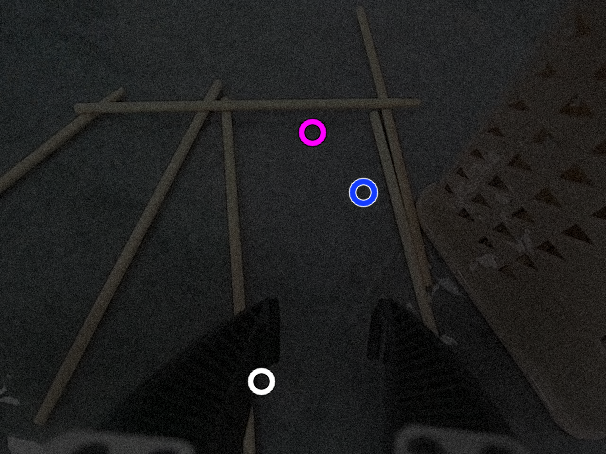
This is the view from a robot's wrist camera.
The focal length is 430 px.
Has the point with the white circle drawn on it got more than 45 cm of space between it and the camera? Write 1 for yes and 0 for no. 0
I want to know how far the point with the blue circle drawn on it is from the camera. It's roughly 23.5 cm from the lens.
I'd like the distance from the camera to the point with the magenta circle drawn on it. 24.6 cm, roughly.
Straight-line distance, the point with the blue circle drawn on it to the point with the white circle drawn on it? Somewhere around 11.1 cm.
